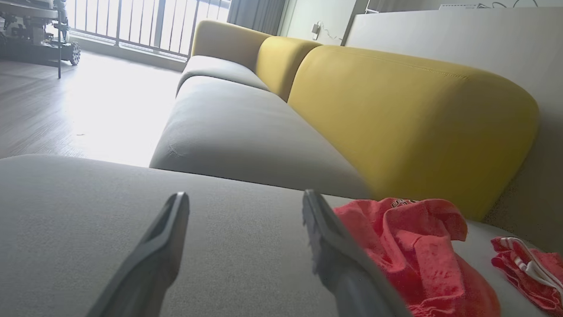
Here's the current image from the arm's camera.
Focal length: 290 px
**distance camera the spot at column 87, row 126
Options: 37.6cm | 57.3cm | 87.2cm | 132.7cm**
132.7cm

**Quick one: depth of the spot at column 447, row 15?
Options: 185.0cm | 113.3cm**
113.3cm

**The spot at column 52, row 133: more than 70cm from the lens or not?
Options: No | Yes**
Yes

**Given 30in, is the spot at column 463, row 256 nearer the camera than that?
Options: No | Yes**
Yes

